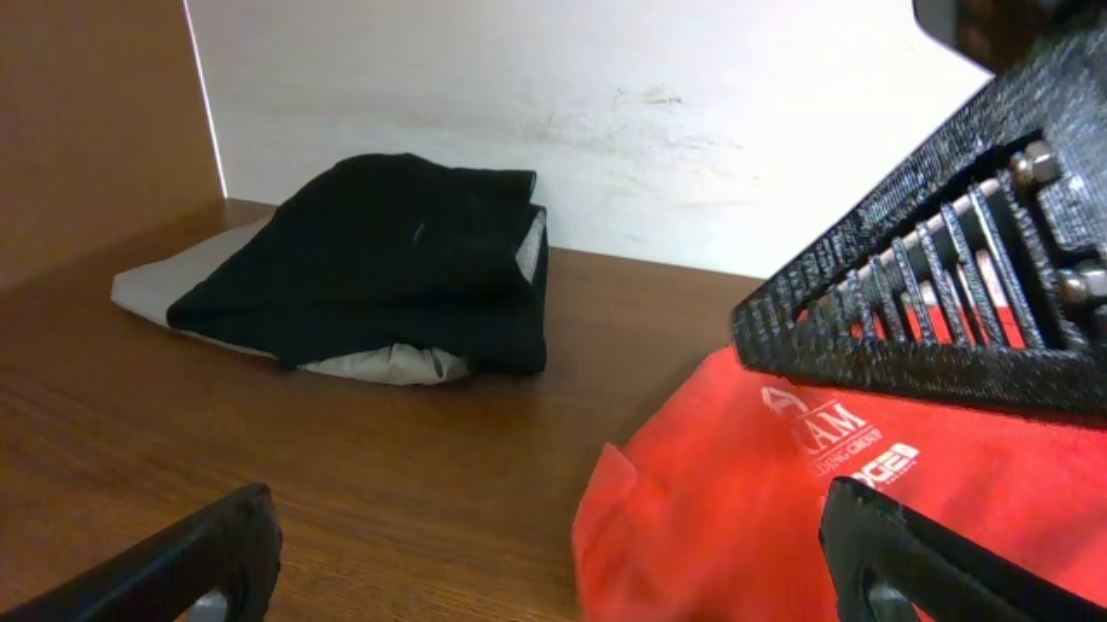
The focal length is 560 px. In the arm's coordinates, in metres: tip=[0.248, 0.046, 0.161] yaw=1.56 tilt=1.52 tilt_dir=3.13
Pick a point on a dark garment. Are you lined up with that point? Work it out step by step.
Dark garment: pixel (374, 268)
Where the gripper would land if it went straight down: below the image
Error right in the image: about -0.136 m
Error up in the image: about 0.344 m
Image right, in the arm's axes = (cos(yaw), sin(yaw)) = (cos(1.56), sin(1.56)) = (0.011, 1.000)
Image up, in the arm's axes = (-sin(yaw), cos(yaw)) = (-1.000, 0.011)
Move = error right * image right + error up * image up = -0.136 * (0.011, 1.000) + 0.344 * (-1.000, 0.011) = (-0.345, -0.132) m
New position = tip + move = (0.248, 0.046) + (-0.345, -0.132) = (-0.097, -0.086) m
Length of the move = sqrt((-0.345)^2 + (-0.132)^2) = 0.369 m
Lined up (within 0.02 m)? 0.369 >= 0.02, so no
